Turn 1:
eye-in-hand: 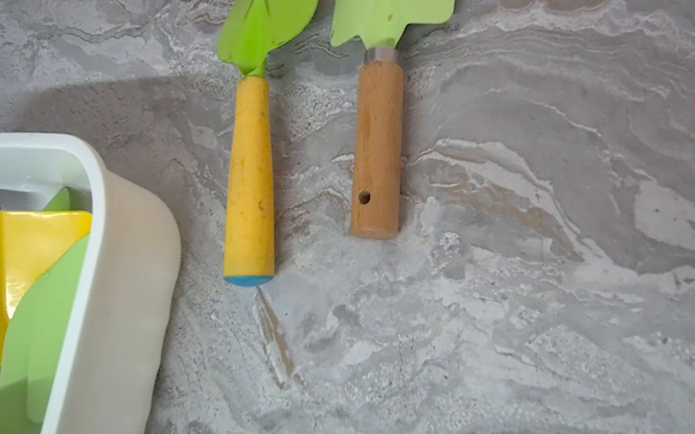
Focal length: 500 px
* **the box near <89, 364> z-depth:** 222mm.
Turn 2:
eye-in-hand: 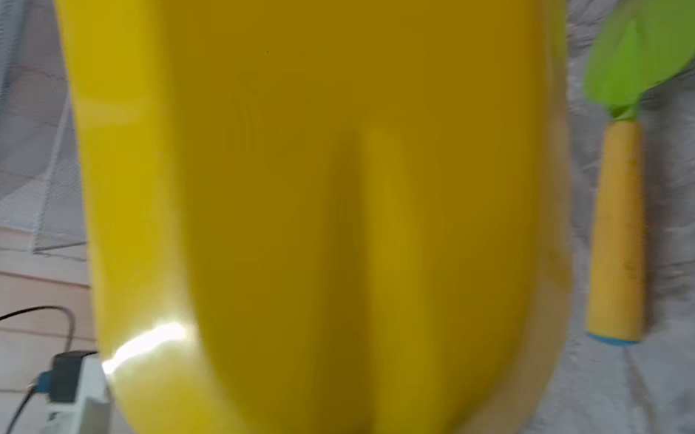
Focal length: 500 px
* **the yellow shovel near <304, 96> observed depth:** 50mm.
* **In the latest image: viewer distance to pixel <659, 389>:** 230mm.
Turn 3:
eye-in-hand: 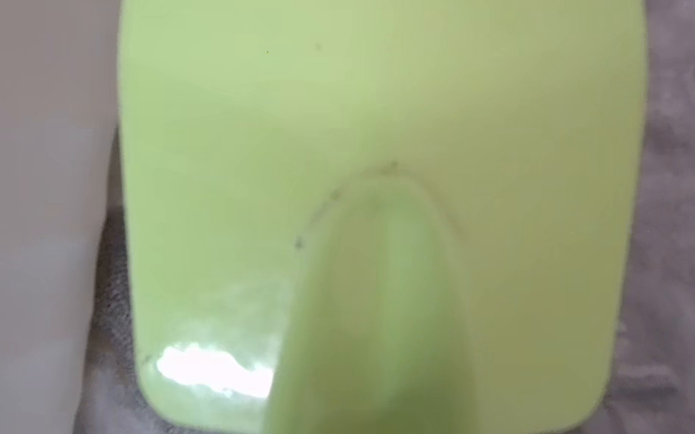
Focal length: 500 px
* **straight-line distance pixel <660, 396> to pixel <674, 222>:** 28mm.
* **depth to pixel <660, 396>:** 85mm.
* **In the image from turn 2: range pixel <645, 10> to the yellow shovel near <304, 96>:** 258mm.
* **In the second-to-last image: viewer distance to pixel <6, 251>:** 644mm.
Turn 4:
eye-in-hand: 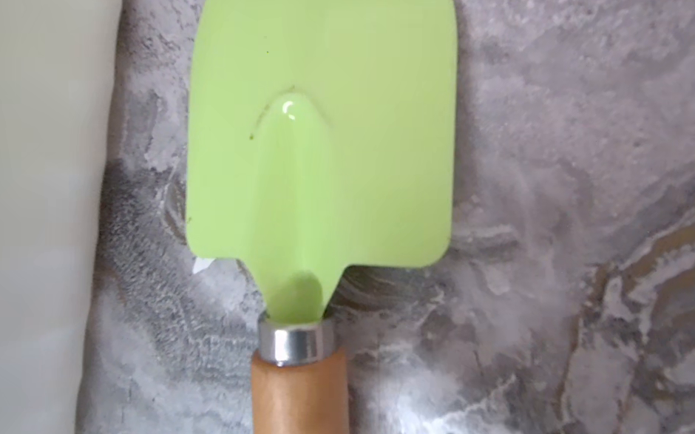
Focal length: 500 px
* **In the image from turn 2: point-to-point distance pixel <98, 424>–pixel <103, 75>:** 355mm.
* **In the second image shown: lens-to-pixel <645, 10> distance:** 238mm.
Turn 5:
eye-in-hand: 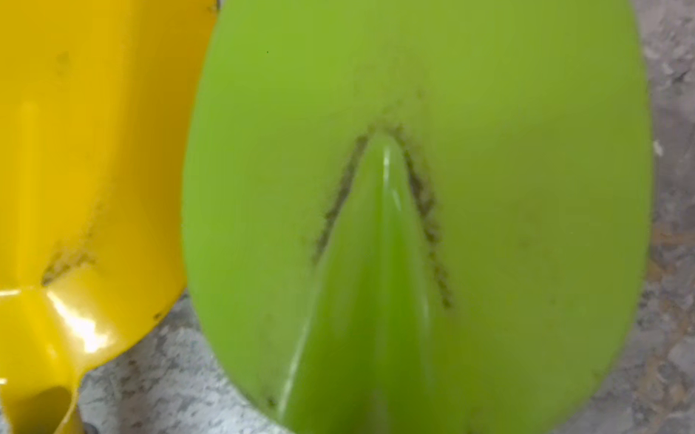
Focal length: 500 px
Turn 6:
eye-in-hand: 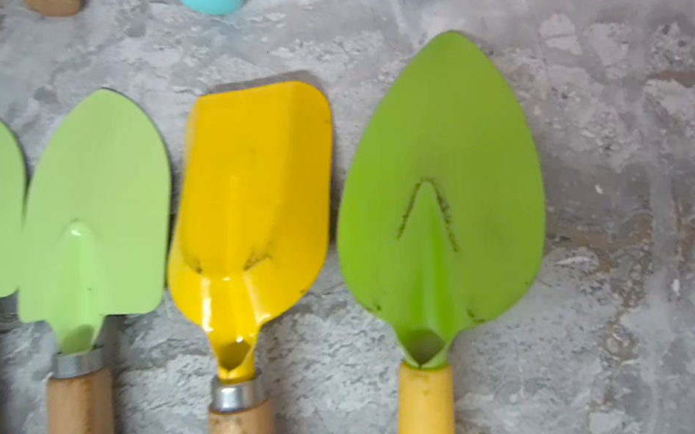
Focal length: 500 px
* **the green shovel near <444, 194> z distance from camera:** 162mm.
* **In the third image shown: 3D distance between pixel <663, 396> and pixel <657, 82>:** 50mm.
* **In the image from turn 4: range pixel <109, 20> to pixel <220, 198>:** 61mm.
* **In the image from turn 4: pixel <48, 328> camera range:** 144mm.
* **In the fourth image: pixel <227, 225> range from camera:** 125mm.
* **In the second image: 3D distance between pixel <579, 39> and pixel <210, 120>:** 319mm.
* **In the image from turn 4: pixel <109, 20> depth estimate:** 141mm.
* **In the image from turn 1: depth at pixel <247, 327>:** 263mm.
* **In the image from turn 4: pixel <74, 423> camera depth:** 178mm.
